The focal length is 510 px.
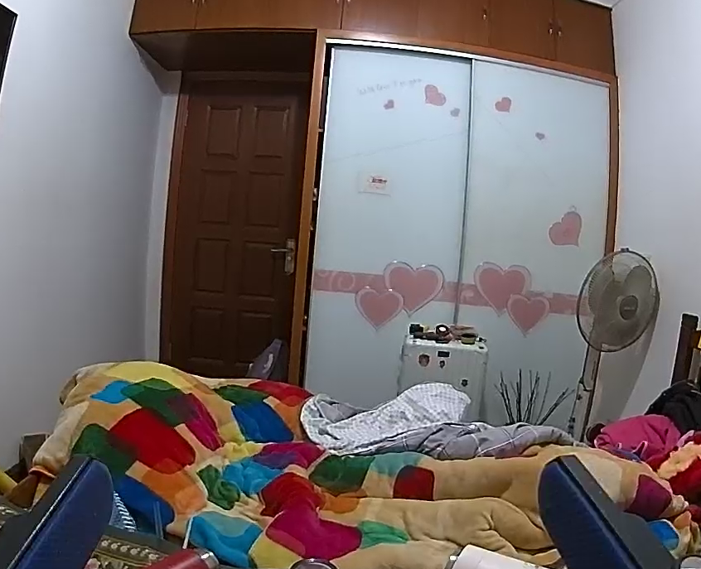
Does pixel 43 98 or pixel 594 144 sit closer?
pixel 43 98

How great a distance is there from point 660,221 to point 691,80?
0.64 metres

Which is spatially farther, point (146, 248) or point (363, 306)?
point (146, 248)

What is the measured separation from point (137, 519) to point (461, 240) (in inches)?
77.75

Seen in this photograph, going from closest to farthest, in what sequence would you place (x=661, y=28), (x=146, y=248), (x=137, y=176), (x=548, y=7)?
(x=661, y=28), (x=548, y=7), (x=137, y=176), (x=146, y=248)

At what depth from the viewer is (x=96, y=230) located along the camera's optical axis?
89.50 inches

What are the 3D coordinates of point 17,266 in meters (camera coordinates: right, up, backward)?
(-1.234, 0.086, -1.608)

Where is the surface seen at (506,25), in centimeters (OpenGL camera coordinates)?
(81.3, 134.2, -230.1)

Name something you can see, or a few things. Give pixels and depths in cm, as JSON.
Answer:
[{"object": "colourful patchwork quilt", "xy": [258, 469], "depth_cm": 101.7}, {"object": "fan", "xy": [614, 311], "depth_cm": 185.6}]

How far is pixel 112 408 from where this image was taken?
958 millimetres

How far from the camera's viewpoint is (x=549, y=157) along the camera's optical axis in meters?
2.35

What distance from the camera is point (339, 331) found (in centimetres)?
242.0

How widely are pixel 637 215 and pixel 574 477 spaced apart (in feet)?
8.11

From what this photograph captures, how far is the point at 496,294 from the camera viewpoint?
2393 mm

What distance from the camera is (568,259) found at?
2.38 metres

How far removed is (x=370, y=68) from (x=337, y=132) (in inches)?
14.77

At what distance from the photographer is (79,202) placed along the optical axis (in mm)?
2071

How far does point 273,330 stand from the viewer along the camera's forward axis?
301.9cm
